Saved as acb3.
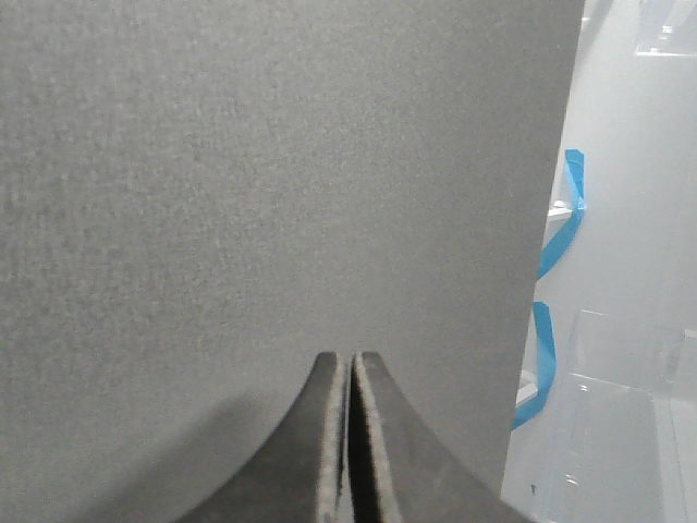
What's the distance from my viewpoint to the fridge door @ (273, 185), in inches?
6.0 inches.

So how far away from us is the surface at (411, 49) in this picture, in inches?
7.7 inches.

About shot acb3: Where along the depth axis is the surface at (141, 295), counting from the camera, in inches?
4.9 inches.

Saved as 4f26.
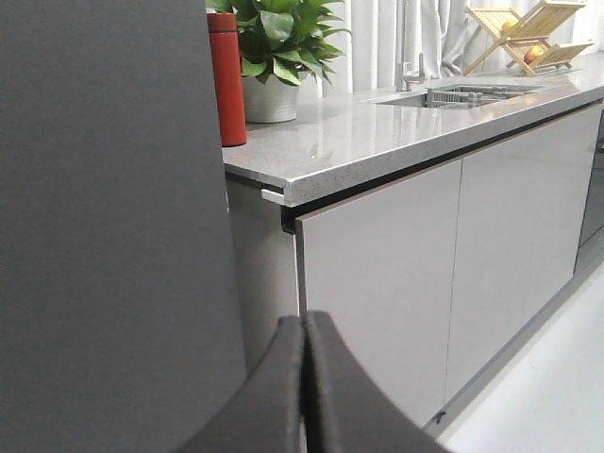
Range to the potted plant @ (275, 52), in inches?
40.9 inches.

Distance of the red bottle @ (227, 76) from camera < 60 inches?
Yes.

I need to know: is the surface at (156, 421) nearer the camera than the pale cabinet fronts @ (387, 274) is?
Yes.

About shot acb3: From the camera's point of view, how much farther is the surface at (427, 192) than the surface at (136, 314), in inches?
4.2 inches.

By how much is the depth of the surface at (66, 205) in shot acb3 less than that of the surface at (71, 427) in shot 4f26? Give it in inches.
16.8 inches.

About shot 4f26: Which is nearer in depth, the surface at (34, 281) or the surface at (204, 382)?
The surface at (34, 281).

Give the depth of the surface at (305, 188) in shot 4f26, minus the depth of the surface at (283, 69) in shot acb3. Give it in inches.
22.1 inches.

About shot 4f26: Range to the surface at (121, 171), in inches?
19.6 inches.

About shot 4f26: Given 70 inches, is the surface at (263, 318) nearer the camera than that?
Yes.

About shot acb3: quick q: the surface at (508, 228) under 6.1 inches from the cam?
No.

